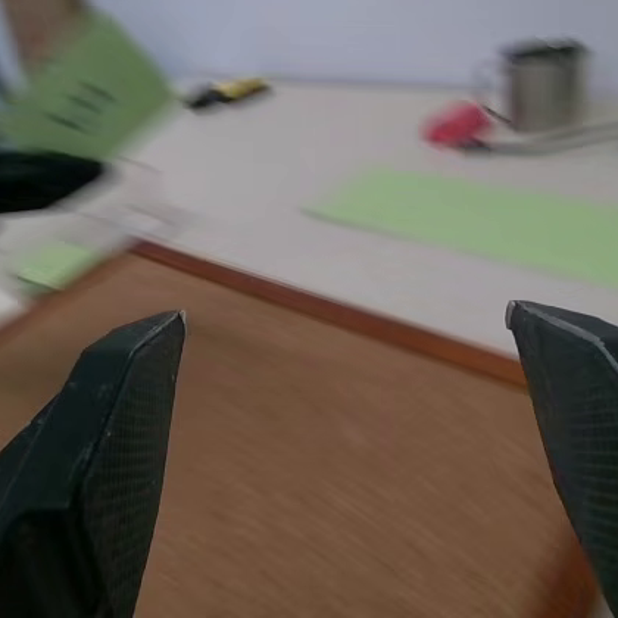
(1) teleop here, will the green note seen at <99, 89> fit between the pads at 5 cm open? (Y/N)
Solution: N.
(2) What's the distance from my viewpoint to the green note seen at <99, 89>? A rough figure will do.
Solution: Approximately 26 cm.
